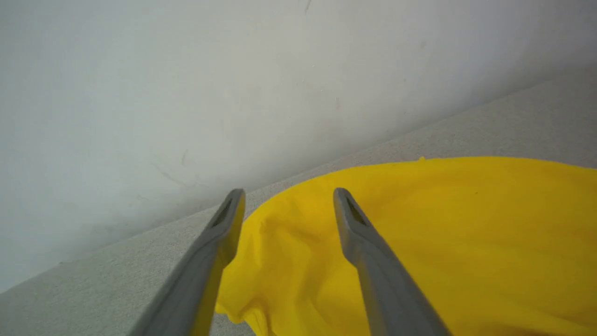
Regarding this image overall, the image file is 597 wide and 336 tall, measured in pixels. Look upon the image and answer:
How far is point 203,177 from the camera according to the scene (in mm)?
358

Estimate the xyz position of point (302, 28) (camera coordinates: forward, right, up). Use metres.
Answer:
(0.238, 0.005, 0.141)

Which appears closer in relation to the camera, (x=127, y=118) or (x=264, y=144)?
(x=127, y=118)

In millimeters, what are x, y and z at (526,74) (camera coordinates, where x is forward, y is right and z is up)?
(370, 391, 151)

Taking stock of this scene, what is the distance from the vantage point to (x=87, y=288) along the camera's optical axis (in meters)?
0.214

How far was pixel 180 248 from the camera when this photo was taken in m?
0.232

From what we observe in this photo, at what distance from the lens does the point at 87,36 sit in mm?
195

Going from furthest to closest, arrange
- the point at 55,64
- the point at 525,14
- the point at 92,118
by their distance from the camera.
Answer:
the point at 525,14 > the point at 92,118 > the point at 55,64

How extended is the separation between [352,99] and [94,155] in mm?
346

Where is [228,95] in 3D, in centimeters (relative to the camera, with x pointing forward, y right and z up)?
(27.2, -8.3, 8.0)

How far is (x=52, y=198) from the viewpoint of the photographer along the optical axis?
1.018ft

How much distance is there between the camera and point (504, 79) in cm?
36.4

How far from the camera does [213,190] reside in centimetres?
38.4

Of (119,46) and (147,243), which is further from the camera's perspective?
(147,243)

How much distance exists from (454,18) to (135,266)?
45.2 cm

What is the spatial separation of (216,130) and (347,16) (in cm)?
20.6

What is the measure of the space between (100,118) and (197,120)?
0.342 feet

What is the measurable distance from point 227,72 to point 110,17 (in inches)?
4.29

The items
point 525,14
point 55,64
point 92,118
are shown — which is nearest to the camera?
point 55,64

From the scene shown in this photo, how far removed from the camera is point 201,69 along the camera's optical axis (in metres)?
0.243

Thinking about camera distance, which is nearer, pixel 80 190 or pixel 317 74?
pixel 317 74

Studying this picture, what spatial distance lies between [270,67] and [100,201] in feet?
1.069

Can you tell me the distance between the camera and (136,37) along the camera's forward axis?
8.13 inches
